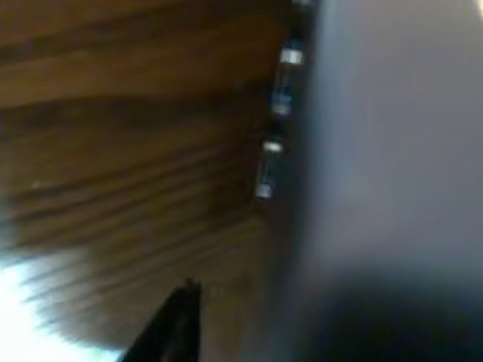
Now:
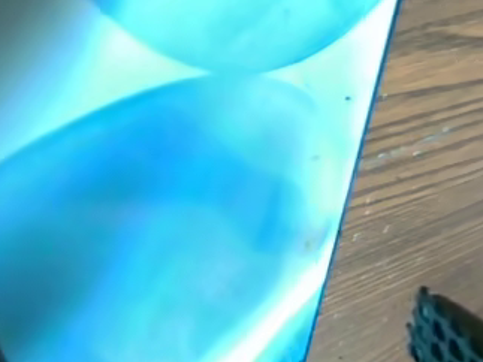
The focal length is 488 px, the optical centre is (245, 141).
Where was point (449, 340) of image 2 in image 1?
on the gripper
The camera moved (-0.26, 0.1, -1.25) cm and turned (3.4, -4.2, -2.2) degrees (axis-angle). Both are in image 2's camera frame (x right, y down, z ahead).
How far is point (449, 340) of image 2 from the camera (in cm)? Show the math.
In image 1: it moves with the camera, so can't triangulate
Depth ≈ 8.6 cm
